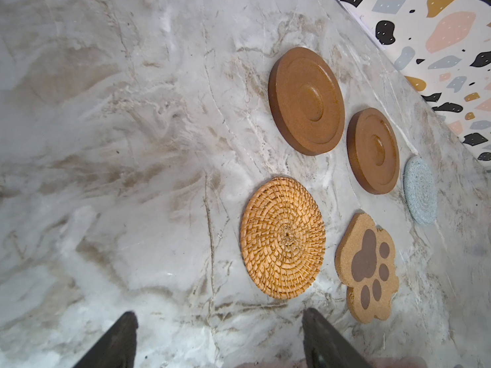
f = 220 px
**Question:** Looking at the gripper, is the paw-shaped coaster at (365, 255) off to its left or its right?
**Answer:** right

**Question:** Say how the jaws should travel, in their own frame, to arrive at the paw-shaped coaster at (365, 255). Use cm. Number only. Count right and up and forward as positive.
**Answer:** [17.7, -9.4, 14.7]

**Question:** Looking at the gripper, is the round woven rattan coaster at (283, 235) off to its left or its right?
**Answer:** right

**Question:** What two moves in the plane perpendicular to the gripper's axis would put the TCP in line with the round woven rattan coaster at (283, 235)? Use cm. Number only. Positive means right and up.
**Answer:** [6.1, -3.9]

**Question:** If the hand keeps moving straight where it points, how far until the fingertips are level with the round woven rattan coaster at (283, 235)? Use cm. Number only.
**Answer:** 10.9

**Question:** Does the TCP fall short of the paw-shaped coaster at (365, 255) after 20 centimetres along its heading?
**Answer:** no

